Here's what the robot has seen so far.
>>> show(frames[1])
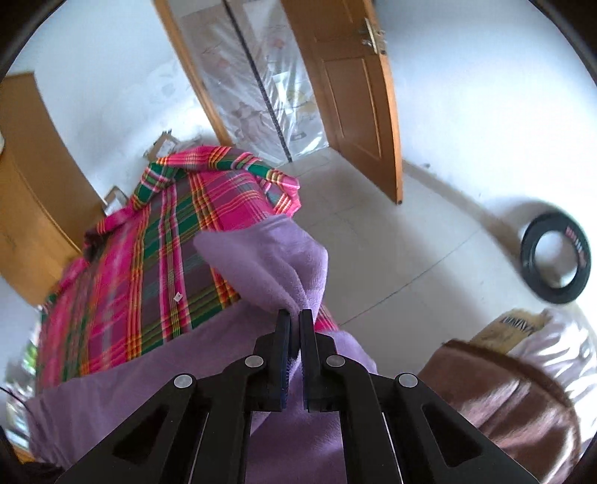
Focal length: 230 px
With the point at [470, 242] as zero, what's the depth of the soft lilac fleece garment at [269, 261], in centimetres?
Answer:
-73.3 cm
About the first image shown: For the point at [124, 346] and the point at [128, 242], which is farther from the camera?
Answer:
the point at [128, 242]
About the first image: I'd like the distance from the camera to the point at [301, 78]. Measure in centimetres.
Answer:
145.1 cm
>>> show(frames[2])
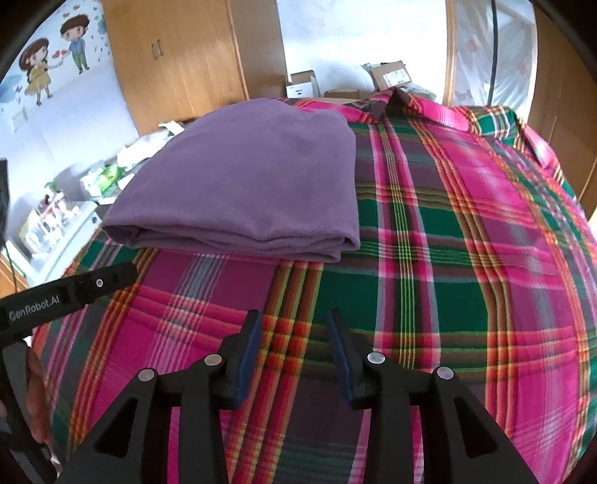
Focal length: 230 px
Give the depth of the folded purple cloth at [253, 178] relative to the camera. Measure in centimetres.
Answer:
16.6 cm
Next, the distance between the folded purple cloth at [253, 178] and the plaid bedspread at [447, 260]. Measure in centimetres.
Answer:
15.7 cm
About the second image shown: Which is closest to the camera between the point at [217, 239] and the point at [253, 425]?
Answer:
the point at [253, 425]
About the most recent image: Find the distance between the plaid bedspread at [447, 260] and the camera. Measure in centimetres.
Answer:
14.2 cm
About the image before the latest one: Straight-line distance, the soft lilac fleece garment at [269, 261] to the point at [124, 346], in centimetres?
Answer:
21.8 cm
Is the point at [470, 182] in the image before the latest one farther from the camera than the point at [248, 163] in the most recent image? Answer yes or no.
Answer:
yes
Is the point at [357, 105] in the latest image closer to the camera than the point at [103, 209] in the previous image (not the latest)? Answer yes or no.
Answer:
yes
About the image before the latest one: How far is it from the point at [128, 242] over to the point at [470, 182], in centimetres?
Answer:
137.5 cm
